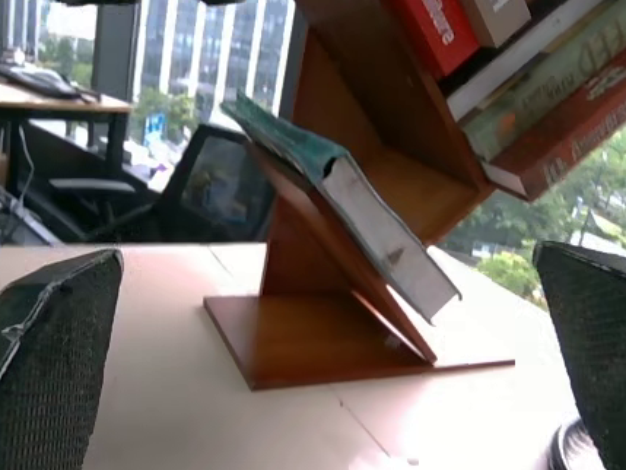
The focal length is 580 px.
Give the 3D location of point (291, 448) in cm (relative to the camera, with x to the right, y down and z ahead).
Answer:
(-1.6, 15.0, 41.5)

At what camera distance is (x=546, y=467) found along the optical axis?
0.439 metres

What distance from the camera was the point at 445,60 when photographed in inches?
13.93

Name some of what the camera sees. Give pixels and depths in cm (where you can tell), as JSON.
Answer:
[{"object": "teal book", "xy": [333, 186], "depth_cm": 33.0}, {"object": "wooden bookshelf", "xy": [327, 289]}]

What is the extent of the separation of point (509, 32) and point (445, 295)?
0.567 feet

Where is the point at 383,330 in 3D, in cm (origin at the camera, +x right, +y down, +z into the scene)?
(6.9, 9.5, 58.9)

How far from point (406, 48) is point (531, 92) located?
3.72 inches

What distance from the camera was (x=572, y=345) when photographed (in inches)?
3.70

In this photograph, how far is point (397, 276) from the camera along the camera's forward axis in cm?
37.9

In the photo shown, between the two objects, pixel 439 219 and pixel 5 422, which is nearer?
pixel 5 422

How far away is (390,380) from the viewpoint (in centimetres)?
51.8

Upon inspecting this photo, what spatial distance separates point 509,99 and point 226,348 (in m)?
0.313

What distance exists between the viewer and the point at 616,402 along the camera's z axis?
0.272ft

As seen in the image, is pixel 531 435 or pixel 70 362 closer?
pixel 70 362

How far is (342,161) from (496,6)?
0.452ft

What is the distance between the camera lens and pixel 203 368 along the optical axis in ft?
1.598

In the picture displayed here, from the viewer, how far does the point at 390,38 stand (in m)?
0.368

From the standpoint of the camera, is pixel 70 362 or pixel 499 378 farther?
pixel 499 378
